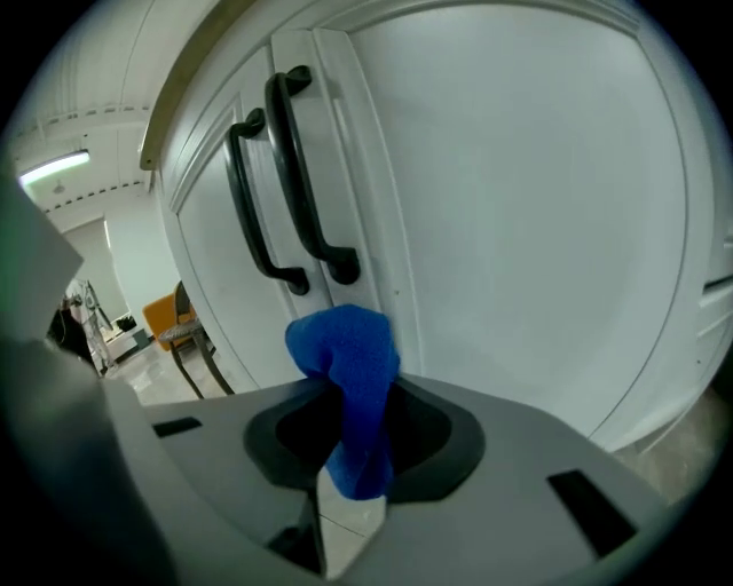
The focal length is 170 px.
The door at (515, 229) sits 6.0 cm from the camera.
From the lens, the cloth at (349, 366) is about 8.3 cm away.
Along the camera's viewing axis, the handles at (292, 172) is 5.6 cm out.
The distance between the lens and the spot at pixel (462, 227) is 6.9 cm.
